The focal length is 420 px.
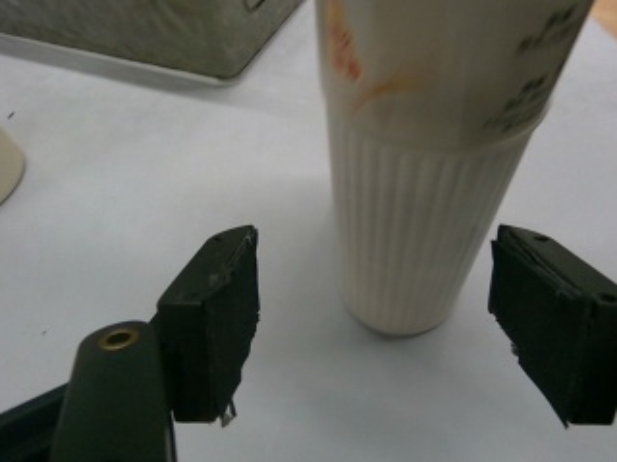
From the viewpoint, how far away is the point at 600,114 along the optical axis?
0.244 m

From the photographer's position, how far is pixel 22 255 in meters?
0.229

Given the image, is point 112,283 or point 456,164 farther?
point 112,283

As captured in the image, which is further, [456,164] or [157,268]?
[157,268]

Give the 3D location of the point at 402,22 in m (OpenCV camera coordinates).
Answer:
(0.018, -0.040, 0.079)

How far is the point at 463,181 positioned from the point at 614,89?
0.230m

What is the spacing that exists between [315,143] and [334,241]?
0.071 m

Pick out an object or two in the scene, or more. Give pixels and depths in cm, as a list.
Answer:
- cream bottle (419, 239): 12.7 cm

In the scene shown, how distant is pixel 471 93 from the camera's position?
0.086 m

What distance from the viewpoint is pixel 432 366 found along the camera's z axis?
175 millimetres

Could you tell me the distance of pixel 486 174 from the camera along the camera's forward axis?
0.108m

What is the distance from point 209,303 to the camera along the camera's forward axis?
7.1 cm

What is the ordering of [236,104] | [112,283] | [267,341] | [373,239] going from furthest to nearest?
[236,104] > [112,283] > [267,341] > [373,239]

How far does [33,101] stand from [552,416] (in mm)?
361

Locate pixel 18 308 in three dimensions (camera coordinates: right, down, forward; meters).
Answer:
(-0.140, 0.038, 0.212)

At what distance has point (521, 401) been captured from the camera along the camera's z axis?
0.163 metres

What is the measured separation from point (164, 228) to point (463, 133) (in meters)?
0.177

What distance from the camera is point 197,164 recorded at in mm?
253
